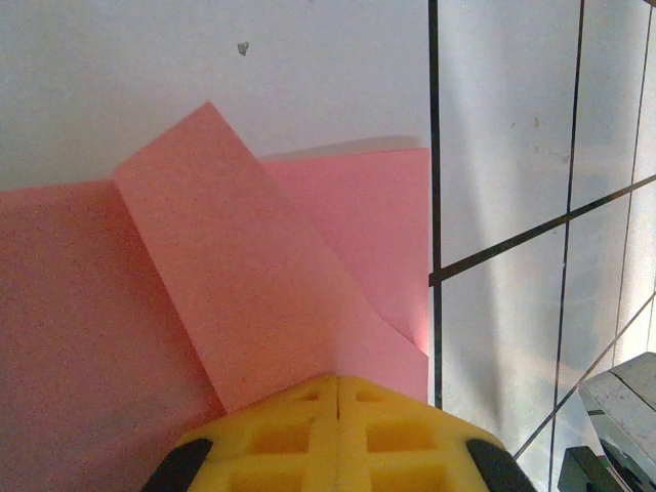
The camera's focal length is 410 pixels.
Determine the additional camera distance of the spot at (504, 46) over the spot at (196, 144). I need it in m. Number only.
0.060

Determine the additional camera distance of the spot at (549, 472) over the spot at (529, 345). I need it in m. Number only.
0.043

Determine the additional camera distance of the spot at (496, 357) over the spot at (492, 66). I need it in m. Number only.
0.030

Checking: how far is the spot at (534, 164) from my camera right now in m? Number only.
0.150

